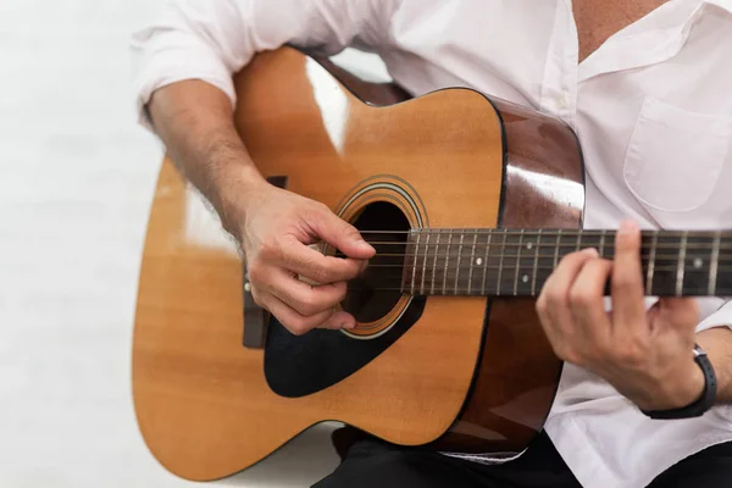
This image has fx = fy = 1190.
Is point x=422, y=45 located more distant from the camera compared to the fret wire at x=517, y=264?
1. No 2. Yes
2.
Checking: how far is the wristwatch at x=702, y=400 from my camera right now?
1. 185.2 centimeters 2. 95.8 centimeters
2.
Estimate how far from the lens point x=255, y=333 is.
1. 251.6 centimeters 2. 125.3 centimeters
2.
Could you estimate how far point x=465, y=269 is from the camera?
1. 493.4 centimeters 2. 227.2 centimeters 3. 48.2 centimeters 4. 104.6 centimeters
4.
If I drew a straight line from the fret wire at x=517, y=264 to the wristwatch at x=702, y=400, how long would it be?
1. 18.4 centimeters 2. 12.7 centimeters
1.
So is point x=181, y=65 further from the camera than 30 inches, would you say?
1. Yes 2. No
1.
